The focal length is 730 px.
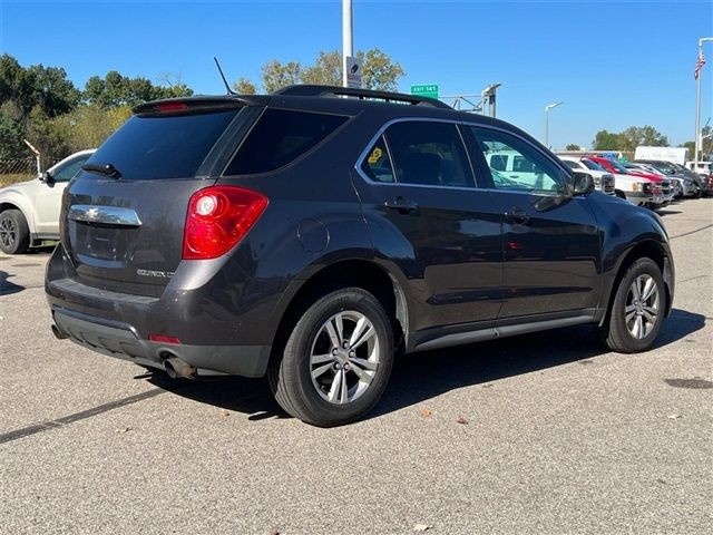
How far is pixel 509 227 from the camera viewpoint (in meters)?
5.02

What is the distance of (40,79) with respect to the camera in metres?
75.6

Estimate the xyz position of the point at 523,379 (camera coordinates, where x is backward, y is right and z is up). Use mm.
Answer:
(-5387, 1226, -824)

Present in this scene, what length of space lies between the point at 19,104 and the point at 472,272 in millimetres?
70593

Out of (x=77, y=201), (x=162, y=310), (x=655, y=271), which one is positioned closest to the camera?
(x=162, y=310)

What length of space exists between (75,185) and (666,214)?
2336cm

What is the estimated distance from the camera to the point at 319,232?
13.3ft

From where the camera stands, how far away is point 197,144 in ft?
13.5

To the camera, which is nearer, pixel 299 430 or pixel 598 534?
pixel 598 534

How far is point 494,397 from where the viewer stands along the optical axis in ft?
16.2

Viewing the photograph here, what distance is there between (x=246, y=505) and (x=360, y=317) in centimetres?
138

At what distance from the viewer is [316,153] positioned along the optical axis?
4.23 meters

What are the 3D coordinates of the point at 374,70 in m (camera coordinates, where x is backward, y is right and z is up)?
(-39.97, 1.00, 10.74)

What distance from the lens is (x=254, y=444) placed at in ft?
13.2

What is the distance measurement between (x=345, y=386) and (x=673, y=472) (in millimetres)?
1809

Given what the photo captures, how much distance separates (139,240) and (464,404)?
229 centimetres

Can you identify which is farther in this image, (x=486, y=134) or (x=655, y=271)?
(x=655, y=271)

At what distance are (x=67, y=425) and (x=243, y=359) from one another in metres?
1.24

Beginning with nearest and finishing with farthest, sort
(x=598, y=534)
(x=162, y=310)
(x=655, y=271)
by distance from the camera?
(x=598, y=534) → (x=162, y=310) → (x=655, y=271)

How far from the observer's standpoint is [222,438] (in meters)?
4.10

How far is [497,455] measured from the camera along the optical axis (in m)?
3.93

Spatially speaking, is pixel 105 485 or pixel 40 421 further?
pixel 40 421

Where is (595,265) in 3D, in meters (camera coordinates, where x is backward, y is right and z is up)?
(-5.64, 1.84, 0.01)
